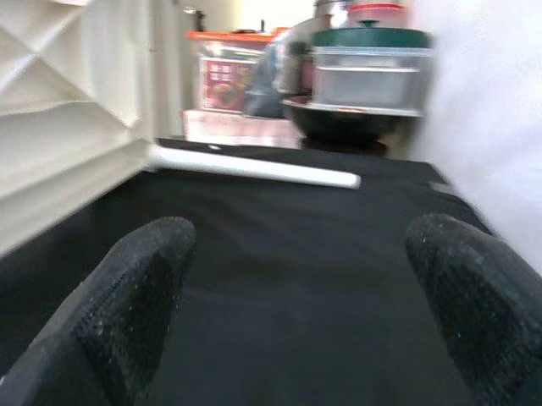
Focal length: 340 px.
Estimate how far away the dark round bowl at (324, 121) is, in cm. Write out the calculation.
True span ≈ 26.0 cm
Edges: (285, 112), (382, 134)
Apparent span = √((382 - 285)² + (134 - 112)²) = 99 px
Depth = focal length · true span / apparent span = 340 · 26.0 / 99 = 89.3 cm
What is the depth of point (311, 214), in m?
0.45
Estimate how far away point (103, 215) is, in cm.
39.1
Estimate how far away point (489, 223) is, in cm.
50.2
